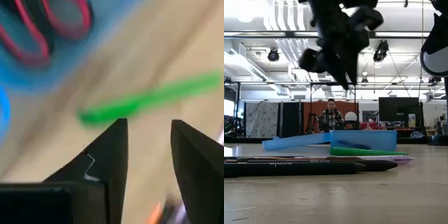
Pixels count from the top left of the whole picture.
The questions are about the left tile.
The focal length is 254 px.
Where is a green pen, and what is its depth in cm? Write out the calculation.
Pixel: (147, 99)
Edge pixels: (81, 120), (221, 78)
Size in pixels = √((221 − 81)² + (120 − 78)²) = 146 px
Physical size ≈ 14.3 cm
Depth = focal length × physical size ÷ size in pixels = 254 × 14.3 ÷ 146 = 24.9 cm
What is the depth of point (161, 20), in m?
0.232
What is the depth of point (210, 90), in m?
0.252
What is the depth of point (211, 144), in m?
0.080
